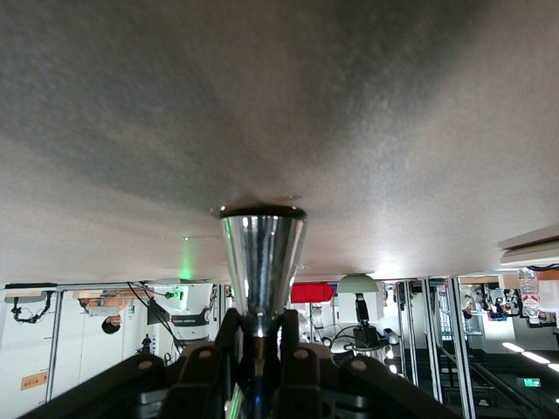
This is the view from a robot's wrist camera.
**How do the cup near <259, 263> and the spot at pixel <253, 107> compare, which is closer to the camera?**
The nearer one is the spot at pixel <253, 107>.

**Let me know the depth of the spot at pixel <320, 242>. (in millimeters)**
About 248 mm from the camera.

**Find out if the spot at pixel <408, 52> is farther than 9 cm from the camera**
no

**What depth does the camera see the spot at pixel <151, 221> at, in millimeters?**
Roughly 154 mm from the viewpoint.

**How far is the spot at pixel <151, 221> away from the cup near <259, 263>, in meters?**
I get 0.057 m.

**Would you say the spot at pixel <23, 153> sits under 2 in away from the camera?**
no

